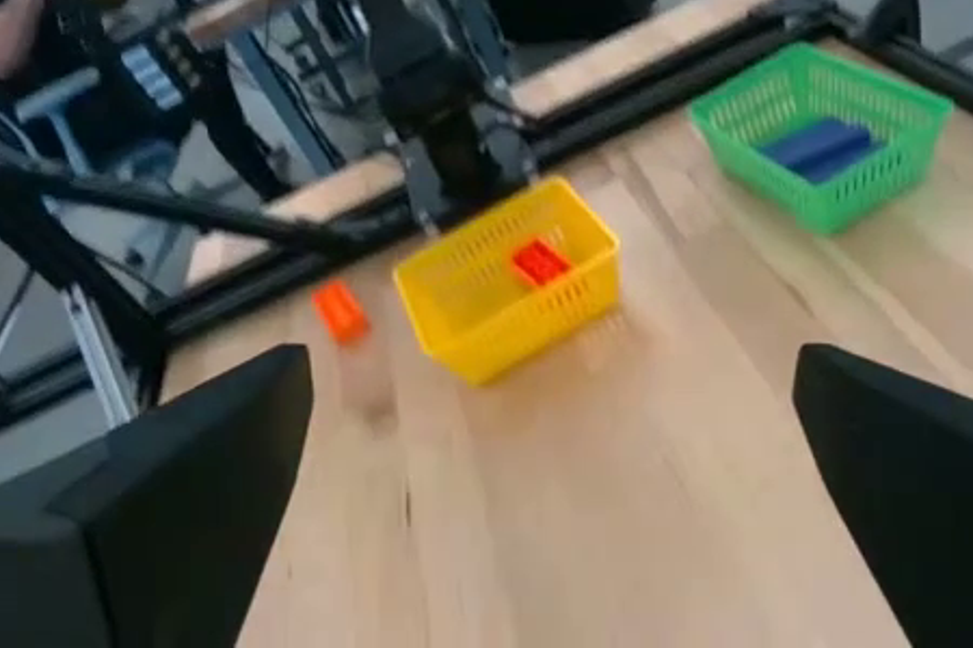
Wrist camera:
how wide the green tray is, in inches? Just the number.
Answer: 6.5
